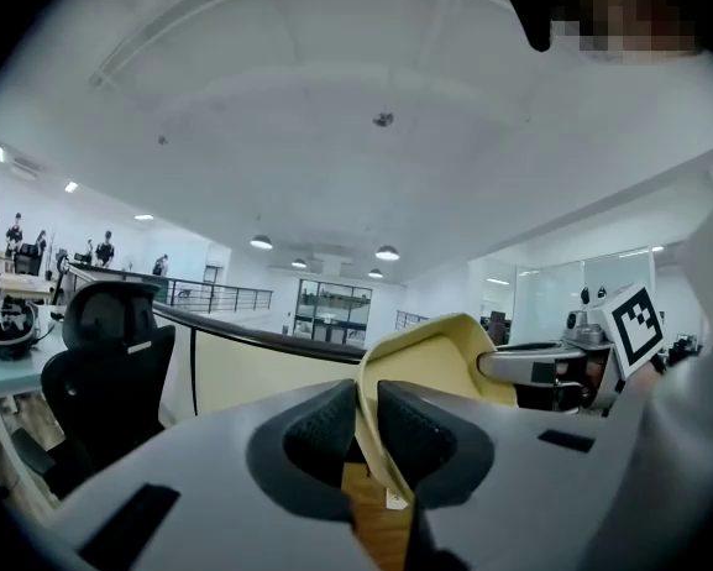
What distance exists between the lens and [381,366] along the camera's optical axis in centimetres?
14.2

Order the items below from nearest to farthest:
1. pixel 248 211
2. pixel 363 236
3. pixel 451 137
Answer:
pixel 451 137 → pixel 248 211 → pixel 363 236

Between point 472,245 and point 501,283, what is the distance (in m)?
1.336

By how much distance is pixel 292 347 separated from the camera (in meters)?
0.592

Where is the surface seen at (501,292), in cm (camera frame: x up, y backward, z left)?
(-12.8, -316.3, -290.4)

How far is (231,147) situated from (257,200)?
152.7 centimetres

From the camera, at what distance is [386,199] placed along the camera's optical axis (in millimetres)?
3530

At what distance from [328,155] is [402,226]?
242.4 cm

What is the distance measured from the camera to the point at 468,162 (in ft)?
7.446

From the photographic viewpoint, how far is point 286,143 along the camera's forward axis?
2.449m

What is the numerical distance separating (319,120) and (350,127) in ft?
1.431

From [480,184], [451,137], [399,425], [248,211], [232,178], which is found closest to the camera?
[399,425]

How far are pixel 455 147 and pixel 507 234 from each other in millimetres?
1437

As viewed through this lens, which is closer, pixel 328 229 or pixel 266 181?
pixel 266 181

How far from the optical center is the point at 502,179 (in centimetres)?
185.8

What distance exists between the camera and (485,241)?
7.639ft

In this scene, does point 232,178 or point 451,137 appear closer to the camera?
point 451,137

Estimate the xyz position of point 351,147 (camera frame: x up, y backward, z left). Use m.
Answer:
(2.098, -2.465, 0.089)

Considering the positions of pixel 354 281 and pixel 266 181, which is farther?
pixel 354 281

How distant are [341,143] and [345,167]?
1.565 feet

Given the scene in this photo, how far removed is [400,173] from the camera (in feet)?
9.298

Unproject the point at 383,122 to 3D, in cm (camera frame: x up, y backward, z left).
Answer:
(153.8, -142.3, -24.3)

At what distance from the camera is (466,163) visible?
2311mm
